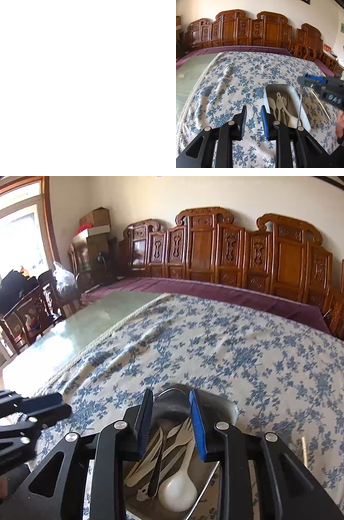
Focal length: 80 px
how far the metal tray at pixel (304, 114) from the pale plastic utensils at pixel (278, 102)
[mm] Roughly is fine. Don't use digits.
one hundred nine millimetres
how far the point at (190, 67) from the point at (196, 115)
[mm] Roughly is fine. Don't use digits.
four hundred fifty-one millimetres
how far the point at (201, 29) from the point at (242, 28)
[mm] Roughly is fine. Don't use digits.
seven hundred ninety-six millimetres
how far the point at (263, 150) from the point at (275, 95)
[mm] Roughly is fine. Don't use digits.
two hundred fifteen millimetres
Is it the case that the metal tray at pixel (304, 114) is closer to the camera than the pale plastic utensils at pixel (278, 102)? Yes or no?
yes
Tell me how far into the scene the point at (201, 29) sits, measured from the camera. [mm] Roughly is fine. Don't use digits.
eight hundred ninety-seven millimetres
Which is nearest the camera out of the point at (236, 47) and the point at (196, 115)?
the point at (196, 115)
